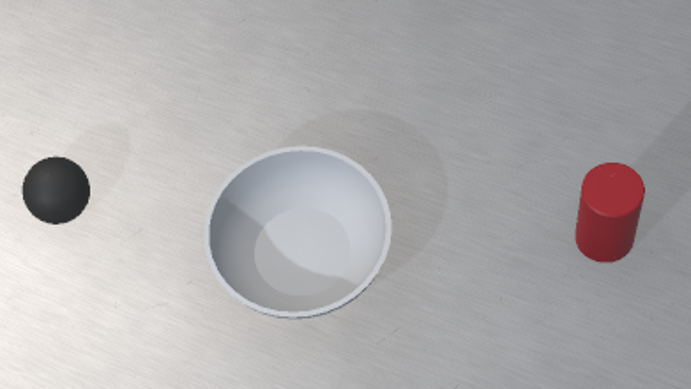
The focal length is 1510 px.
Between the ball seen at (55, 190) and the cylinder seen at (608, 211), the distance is thirty-one centimetres.
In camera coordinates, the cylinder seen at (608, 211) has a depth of eighty centimetres.
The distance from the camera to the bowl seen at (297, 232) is eighty-seven centimetres.
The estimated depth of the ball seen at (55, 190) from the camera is eighty-six centimetres.
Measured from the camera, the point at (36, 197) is eighty-six centimetres away.
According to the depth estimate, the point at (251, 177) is eighty-seven centimetres from the camera.
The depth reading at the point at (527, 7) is ninety-three centimetres.
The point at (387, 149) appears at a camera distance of eighty-nine centimetres.
